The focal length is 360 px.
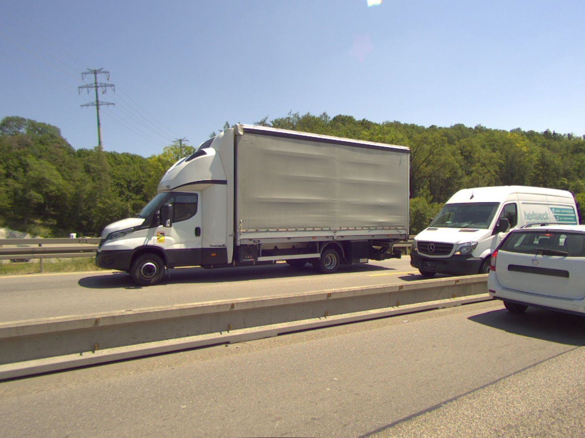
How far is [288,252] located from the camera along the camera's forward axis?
32.3 ft

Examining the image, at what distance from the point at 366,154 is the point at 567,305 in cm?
724

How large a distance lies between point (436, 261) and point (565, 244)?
565cm

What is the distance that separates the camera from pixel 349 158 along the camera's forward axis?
10.7m

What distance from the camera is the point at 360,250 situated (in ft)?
37.8

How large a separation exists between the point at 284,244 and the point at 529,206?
6942mm

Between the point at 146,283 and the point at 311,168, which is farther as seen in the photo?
the point at 311,168

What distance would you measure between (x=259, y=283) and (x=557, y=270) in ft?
18.2

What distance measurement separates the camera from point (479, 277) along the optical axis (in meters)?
5.60

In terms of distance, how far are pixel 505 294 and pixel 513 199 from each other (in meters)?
5.99

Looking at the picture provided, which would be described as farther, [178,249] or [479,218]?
[479,218]

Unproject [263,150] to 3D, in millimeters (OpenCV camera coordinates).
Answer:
(-745, -1695, 9300)

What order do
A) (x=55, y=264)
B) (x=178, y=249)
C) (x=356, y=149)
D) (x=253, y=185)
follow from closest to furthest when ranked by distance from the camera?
(x=178, y=249)
(x=253, y=185)
(x=356, y=149)
(x=55, y=264)

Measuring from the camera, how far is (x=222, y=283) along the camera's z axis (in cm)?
822

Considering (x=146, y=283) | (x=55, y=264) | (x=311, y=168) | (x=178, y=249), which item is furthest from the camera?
(x=55, y=264)

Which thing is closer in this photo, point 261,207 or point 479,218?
point 261,207

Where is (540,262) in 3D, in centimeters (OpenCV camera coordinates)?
(329, 56, 489)

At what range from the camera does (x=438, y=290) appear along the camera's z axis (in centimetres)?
671

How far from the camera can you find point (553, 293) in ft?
15.7

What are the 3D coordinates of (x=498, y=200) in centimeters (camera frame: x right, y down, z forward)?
(579, -50, 1035)

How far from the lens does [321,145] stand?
10204mm

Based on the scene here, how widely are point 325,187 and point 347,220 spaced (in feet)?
4.00

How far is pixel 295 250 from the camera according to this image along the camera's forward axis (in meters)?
10.5
